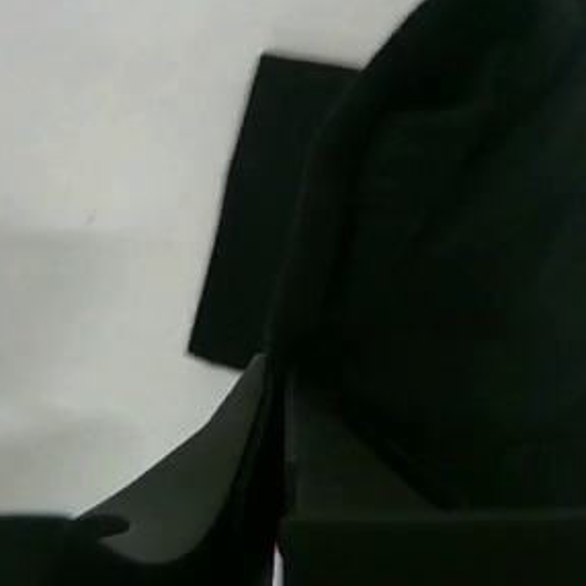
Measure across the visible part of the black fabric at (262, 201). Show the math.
Physical size ≈ 14.6 cm
Edges: (210, 359), (308, 63)
Apparent size = sqrt((308 - 210)^2 + (359 - 63)^2) = 312 px
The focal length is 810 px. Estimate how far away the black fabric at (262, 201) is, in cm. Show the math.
Distance from the camera = focal length * physical size / apparent size = 810 * 14.6 / 312 = 37.9 cm
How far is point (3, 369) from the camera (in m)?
0.455
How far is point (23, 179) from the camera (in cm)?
45.9
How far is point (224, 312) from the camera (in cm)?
38.3
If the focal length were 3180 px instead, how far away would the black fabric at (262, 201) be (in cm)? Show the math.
Distance from the camera = focal length * physical size / apparent size = 3180 * 14.6 / 312 = 148.8 cm
